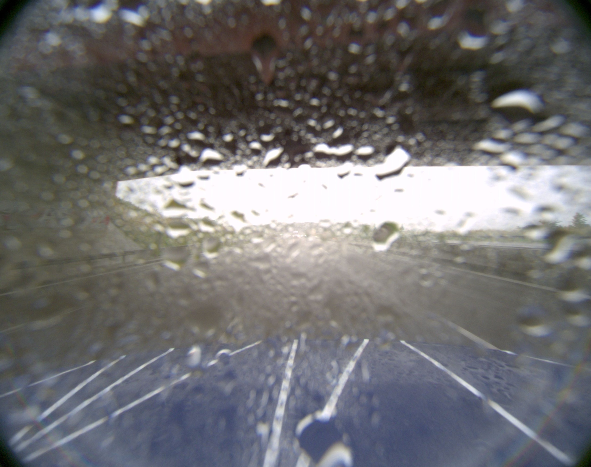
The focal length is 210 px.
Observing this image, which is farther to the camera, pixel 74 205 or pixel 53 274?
pixel 74 205

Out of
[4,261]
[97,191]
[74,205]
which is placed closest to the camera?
[4,261]

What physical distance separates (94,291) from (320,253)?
41.7 feet

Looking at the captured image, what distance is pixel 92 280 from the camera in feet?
28.2

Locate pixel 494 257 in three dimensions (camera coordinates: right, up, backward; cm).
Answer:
(738, -82, -774)

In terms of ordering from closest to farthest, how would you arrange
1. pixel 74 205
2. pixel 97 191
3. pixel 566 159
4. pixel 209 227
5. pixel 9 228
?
1. pixel 9 228
2. pixel 566 159
3. pixel 74 205
4. pixel 97 191
5. pixel 209 227

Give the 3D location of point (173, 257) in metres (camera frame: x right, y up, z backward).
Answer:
(-9.69, -1.72, -16.26)

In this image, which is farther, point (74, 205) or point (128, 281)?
point (74, 205)

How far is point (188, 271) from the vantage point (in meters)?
10.1

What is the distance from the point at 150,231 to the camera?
22.3m

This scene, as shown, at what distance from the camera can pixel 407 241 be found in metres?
15.3

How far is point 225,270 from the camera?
10.1 metres

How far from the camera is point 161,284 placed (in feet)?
24.2

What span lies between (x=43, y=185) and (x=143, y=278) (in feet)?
34.7

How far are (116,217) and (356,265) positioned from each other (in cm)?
2313

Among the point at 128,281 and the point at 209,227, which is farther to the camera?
the point at 209,227

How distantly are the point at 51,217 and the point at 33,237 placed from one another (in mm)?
1470

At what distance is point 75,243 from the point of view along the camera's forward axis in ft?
46.1

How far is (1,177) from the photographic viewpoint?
34.8 feet

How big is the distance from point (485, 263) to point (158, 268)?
15.4m

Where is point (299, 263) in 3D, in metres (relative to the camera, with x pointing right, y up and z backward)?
(0.17, -1.46, -11.00)

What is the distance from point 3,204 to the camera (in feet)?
35.9

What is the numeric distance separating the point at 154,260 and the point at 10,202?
7.27 m
